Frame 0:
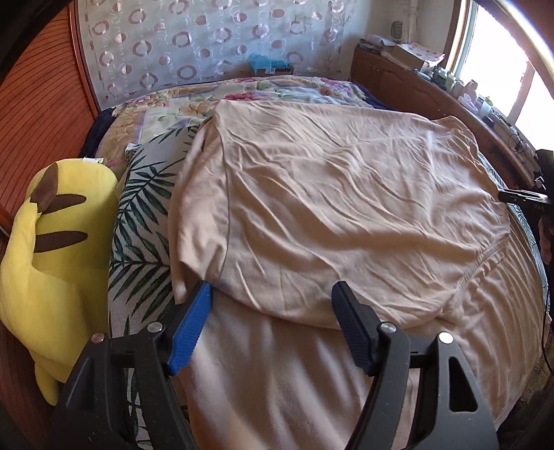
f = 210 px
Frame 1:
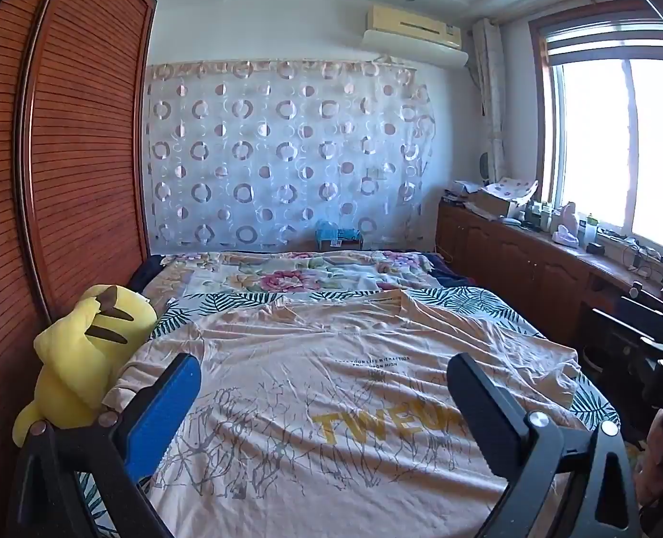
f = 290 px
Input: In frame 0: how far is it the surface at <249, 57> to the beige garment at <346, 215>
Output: Around 182.7 cm, point to point.
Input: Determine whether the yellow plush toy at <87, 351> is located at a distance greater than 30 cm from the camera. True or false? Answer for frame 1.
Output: True.
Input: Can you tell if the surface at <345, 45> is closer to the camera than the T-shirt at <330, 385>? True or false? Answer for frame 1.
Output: False.
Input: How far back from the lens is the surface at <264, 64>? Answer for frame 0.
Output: It's about 130.0 cm away.
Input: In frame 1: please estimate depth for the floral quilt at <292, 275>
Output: Estimated at 128.0 cm.
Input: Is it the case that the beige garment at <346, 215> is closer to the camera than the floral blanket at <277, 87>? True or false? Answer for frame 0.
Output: True.
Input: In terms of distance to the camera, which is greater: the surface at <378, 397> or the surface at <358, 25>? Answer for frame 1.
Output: The surface at <358, 25>, I'd say.
